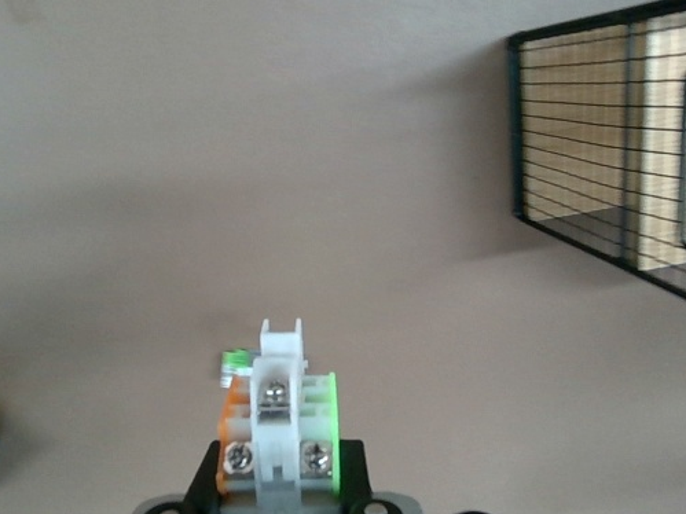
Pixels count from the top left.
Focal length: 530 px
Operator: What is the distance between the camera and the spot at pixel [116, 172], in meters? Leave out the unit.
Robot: 0.427
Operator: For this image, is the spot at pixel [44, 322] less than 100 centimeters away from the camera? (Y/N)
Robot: Y
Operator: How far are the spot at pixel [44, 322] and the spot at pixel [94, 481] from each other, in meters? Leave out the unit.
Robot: 0.175
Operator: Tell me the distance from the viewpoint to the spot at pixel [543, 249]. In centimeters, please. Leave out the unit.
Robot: 51.0
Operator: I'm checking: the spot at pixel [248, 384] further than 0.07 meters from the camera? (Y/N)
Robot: Y
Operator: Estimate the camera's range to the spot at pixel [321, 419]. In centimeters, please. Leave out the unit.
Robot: 14.2
